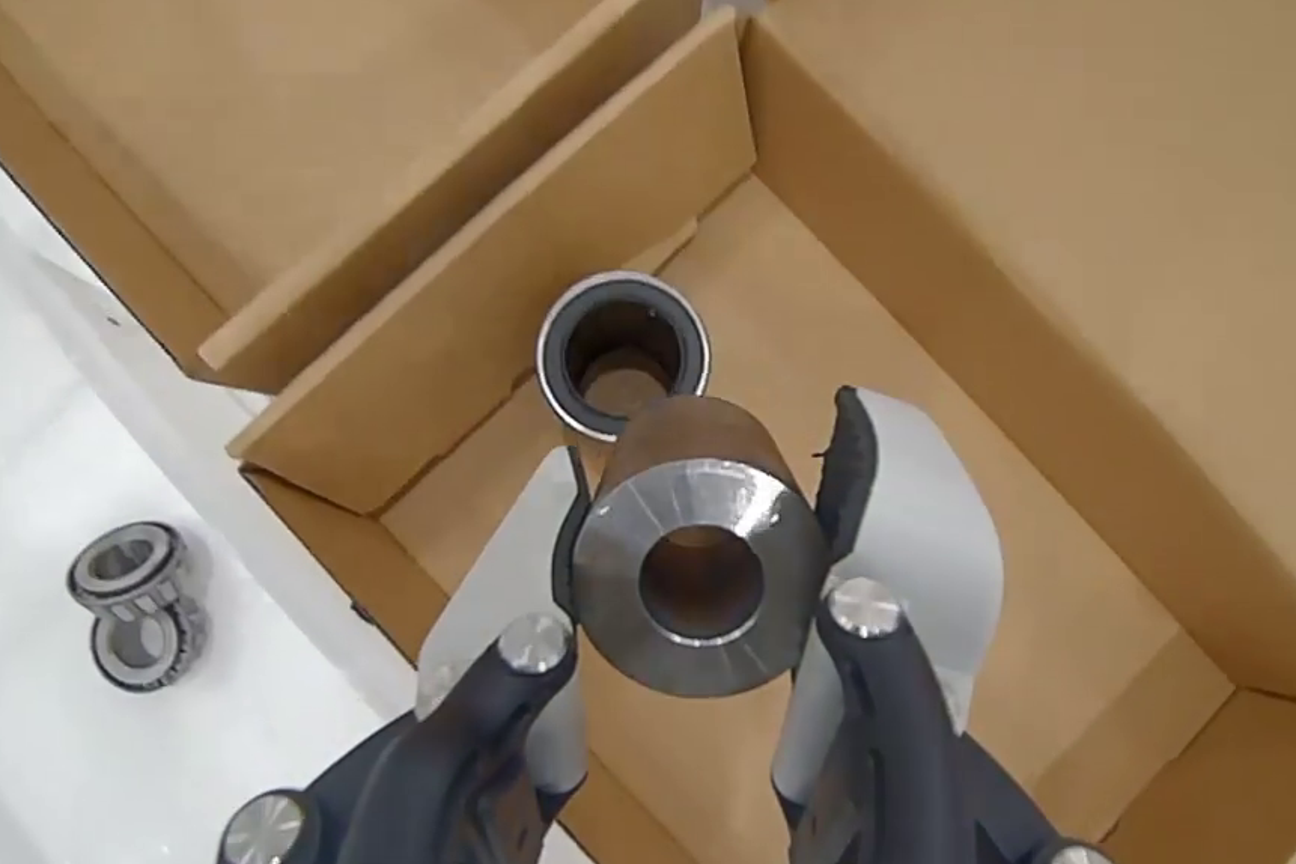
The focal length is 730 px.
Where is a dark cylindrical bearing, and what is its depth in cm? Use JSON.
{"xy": [619, 340], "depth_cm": 24.4}
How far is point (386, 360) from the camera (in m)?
0.220
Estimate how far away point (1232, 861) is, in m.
0.223
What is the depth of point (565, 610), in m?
0.098
